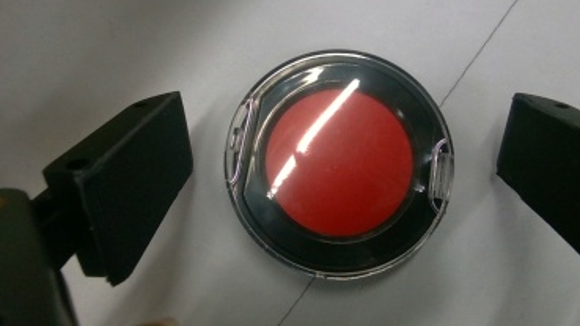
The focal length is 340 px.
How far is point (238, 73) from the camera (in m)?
0.104
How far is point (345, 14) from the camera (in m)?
0.109
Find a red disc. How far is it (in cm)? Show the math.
Pixel: (340, 151)
Edge pixels: (287, 110), (391, 215)
Span in the image = √((391 - 287)² + (215 - 110)²) = 148 px
Actual span ≈ 4.0 cm
Distance = focal length × actual span / span in the image = 340 × 4.0 / 148 = 9.2 cm
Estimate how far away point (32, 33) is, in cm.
10.5
